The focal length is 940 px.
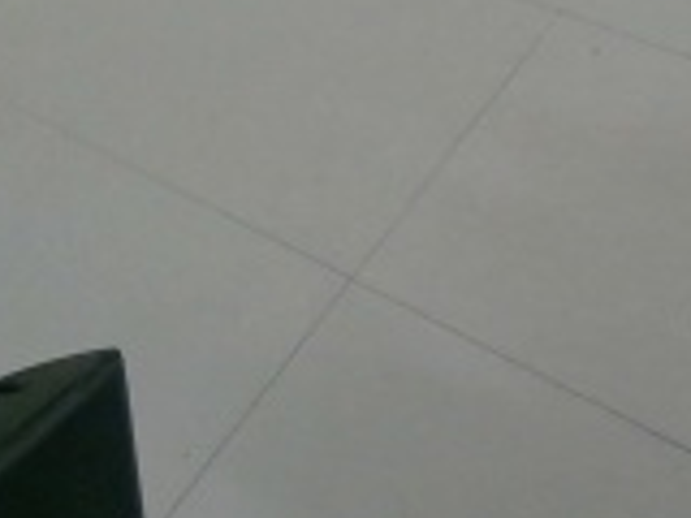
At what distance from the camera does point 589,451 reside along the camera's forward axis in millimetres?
179

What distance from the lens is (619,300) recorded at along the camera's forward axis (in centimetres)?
19.5

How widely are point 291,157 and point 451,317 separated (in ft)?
0.208

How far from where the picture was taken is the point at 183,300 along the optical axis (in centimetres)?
22.5

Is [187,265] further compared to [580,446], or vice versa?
[187,265]

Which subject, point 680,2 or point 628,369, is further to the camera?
point 680,2

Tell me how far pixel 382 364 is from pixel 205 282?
49 mm

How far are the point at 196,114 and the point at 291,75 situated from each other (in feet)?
0.087

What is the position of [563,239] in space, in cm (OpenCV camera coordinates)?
(4.9, -0.4, 20.8)

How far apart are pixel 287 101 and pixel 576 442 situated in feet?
0.394

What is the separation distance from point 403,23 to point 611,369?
0.116 m

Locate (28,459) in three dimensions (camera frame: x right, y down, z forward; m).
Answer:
(-0.025, 0.016, 0.078)

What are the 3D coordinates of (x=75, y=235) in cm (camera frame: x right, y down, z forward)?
(-6.4, -0.5, 24.4)

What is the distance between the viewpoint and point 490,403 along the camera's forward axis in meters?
0.191

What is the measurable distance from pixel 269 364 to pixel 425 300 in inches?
1.45

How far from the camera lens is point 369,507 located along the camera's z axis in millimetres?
186

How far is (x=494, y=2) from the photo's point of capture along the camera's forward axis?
0.830 feet

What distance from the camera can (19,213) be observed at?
253 mm

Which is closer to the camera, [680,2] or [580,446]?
[580,446]

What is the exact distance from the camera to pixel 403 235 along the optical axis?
0.219 meters

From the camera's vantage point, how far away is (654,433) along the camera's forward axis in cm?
17.8
